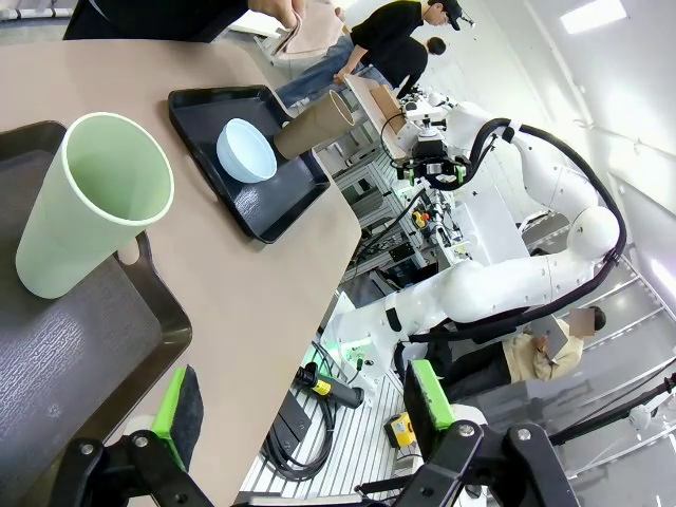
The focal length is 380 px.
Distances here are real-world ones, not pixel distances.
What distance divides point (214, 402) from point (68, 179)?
303 mm

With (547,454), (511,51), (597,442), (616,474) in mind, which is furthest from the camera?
(511,51)

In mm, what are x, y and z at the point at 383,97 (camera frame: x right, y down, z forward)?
(351, -1066, 2327)

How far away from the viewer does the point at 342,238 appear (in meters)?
0.888

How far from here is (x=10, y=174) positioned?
0.910 ft

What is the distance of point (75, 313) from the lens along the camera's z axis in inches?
11.75

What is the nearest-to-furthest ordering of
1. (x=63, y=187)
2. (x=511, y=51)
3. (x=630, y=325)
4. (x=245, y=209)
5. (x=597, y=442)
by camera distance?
1. (x=63, y=187)
2. (x=245, y=209)
3. (x=597, y=442)
4. (x=630, y=325)
5. (x=511, y=51)

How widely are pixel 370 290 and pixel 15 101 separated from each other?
9.629ft

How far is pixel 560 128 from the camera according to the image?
3564 mm

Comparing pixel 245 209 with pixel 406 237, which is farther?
pixel 406 237

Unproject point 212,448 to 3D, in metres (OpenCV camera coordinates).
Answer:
(-0.126, 0.201, 0.367)

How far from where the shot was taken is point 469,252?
8.097 feet

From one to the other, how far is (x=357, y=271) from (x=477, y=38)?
3.379 meters

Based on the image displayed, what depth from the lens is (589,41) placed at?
215.8 cm

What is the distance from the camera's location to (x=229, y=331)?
0.470 meters

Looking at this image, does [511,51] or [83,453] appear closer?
[83,453]

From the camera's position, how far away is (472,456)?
0.086 meters

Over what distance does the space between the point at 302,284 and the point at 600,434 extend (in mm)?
3089

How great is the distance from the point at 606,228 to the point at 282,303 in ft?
2.192

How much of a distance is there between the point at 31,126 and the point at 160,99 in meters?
0.274

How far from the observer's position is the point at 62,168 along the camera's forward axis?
17.6 cm

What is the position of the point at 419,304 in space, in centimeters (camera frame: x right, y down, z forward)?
(20.6, 9.9, 86.1)

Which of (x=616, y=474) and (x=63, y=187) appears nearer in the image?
(x=63, y=187)
